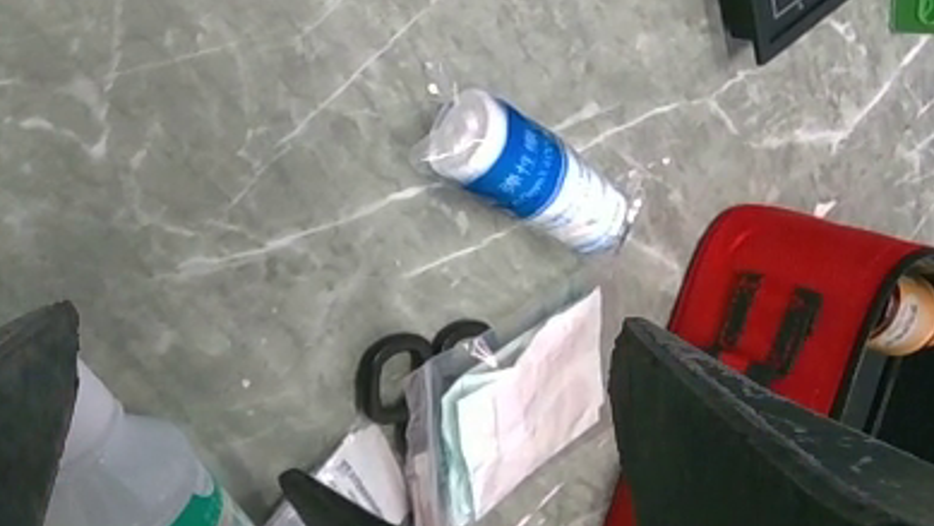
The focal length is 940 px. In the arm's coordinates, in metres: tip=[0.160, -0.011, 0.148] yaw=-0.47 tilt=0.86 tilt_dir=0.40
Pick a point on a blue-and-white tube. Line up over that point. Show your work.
Blue-and-white tube: at (524, 171)
Spot straight below the gripper: (55, 174)
Error right in the image ≈ 0.145 m
Error up in the image ≈ -0.009 m
Image right, in the arm's axes = (cos(yaw), sin(yaw)) = (cos(-0.47), sin(-0.47)) = (0.892, -0.453)
Image up, in the arm's axes = (-sin(yaw), cos(yaw)) = (0.453, 0.892)
Move = error right × image right + error up × image up = 0.145 × (0.892, -0.453) + (-0.009) × (0.453, 0.892) = (0.125, -0.074) m
Target = tip + move = (0.160, -0.011) + (0.125, -0.074) = (0.285, -0.085) m
Length of the move = √(0.125² + (-0.074)²) = 0.145 m
Already lined up (within 0.02 m)? 0.145 ≥ 0.02, so no
